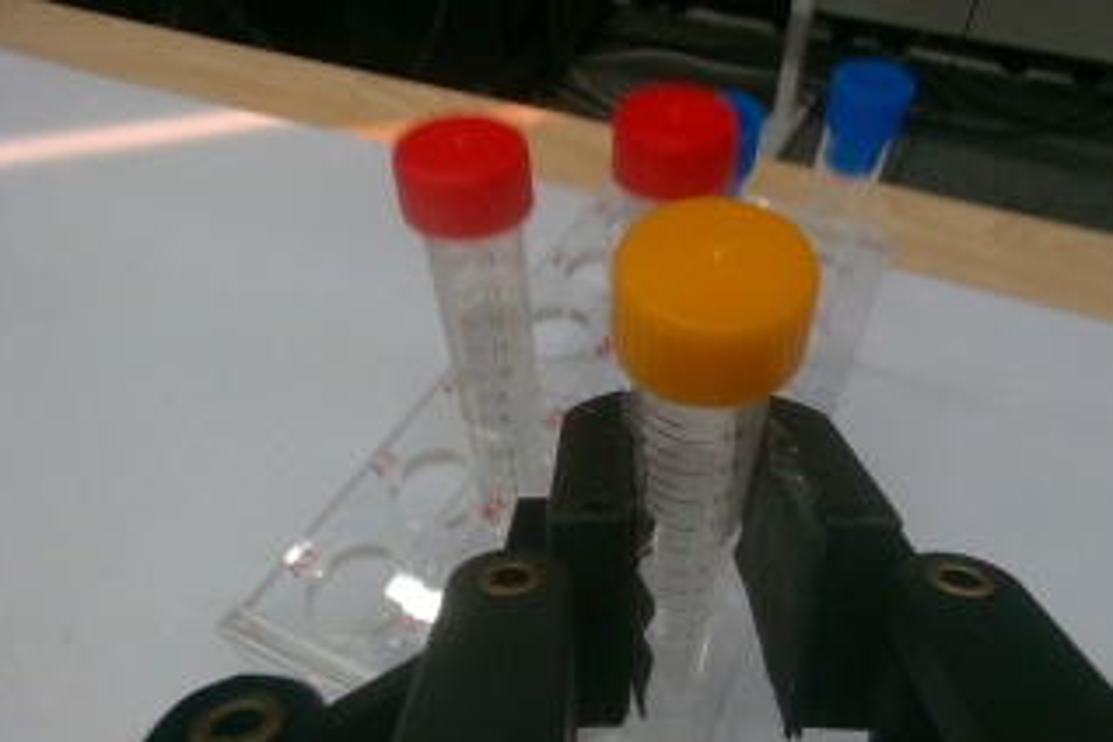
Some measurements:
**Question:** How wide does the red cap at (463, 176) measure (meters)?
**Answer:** About 0.020 m across.

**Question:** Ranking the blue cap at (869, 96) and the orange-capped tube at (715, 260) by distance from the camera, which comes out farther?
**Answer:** Farther: the blue cap

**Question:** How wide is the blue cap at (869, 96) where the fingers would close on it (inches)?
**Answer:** About 0.6 in across.

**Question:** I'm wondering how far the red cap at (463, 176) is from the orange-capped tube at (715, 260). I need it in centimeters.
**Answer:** About 6.2 cm, straight-line.

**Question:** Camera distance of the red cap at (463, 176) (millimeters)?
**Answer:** 110 mm, roughly.

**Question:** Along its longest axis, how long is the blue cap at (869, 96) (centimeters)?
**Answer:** 2.2 cm, roughly.

